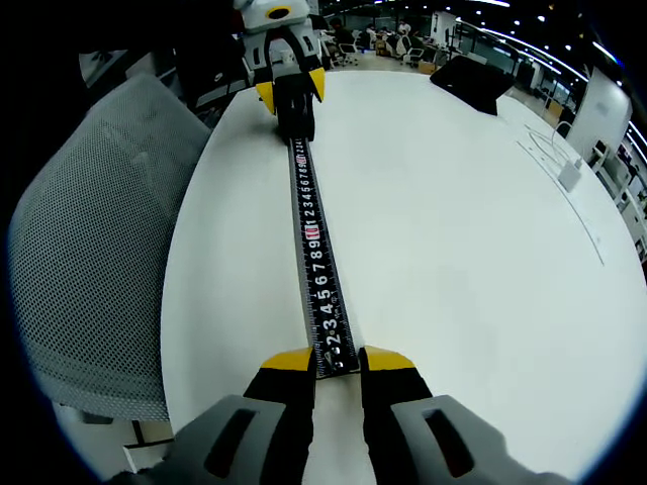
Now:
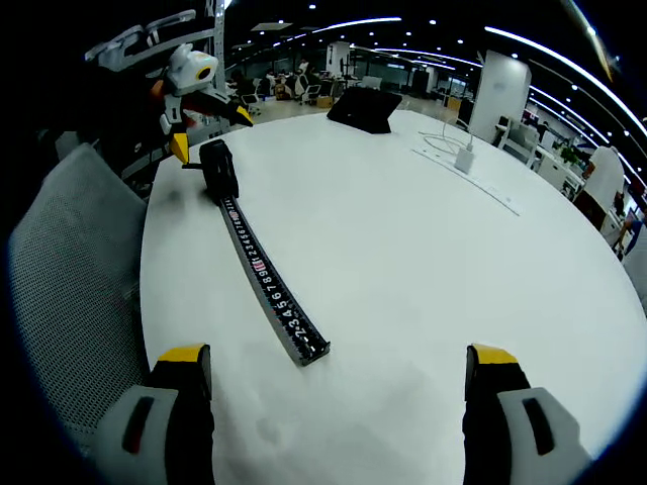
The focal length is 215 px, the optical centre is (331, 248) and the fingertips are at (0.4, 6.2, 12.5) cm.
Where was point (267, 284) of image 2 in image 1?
[314, 261]
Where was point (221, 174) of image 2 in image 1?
[296, 110]
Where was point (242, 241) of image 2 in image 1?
[300, 195]
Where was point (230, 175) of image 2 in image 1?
[307, 114]
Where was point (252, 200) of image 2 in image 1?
[327, 146]
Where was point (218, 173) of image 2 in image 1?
[292, 108]
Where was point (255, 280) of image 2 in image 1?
[301, 250]
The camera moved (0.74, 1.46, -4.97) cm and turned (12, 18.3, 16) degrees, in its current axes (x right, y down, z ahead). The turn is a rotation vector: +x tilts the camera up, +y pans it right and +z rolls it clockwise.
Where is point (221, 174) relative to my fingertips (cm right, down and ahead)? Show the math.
In image 1: (296, 110)
Lens distortion: too large to triangulate
Estimated depth ≈ 25.8 cm
Right of the camera ≈ -15.3 cm
Down from the camera ≈ -10.3 cm
Offset = (right, down, depth) - fingertips = (-15.3, -10.3, 25.8) - (0.4, 6.2, 12.5) = (-15.7, -16.5, 13.3) cm
Would closing now pinch that exact spot? no
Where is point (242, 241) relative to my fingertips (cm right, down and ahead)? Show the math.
In image 1: (300, 195)
Lens distortion: too large to triangulate
Estimated depth ≈ 21.6 cm
Right of the camera ≈ -9.6 cm
Down from the camera ≈ -0.7 cm
Offset = (right, down, depth) - fingertips = (-9.6, -0.7, 21.6) - (0.4, 6.2, 12.5) = (-10.0, -6.9, 9.1) cm
Would closing now pinch that exact spot? no
